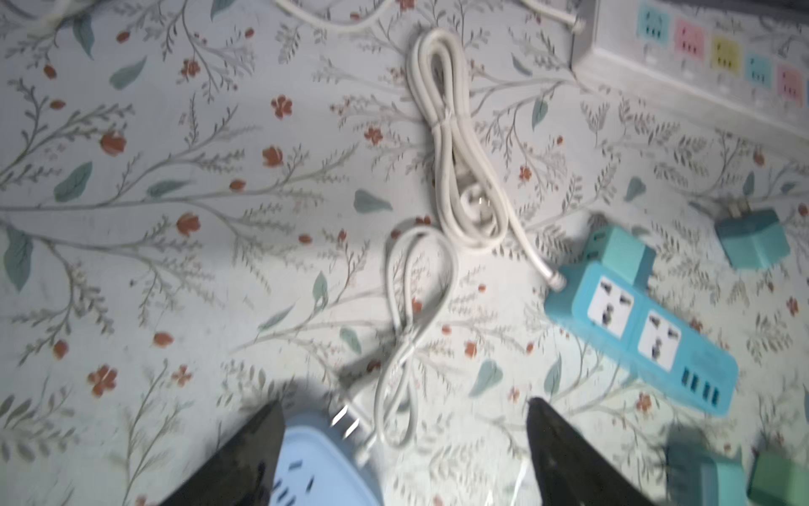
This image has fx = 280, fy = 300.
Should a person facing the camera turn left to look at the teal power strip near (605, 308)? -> yes
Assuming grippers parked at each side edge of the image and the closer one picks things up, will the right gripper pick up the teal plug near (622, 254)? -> yes
